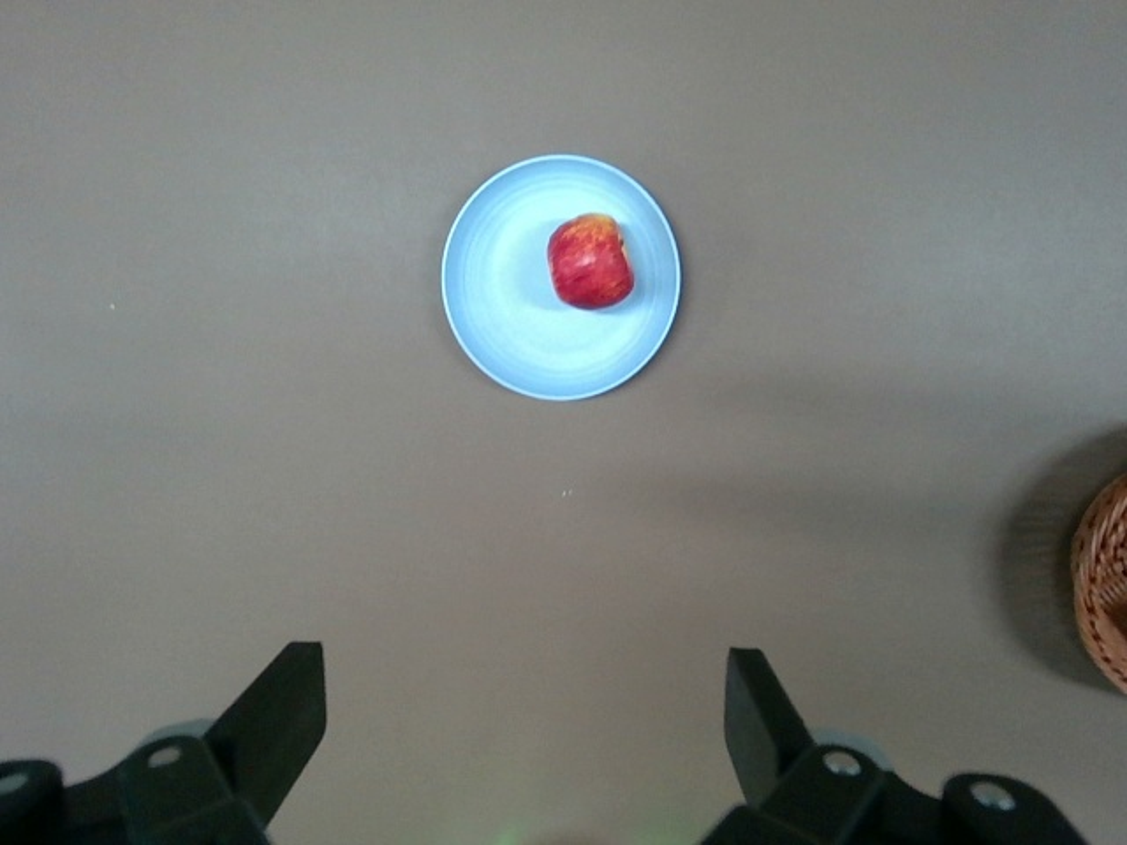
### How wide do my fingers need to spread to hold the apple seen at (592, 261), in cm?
6 centimeters

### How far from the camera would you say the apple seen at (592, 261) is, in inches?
20 inches

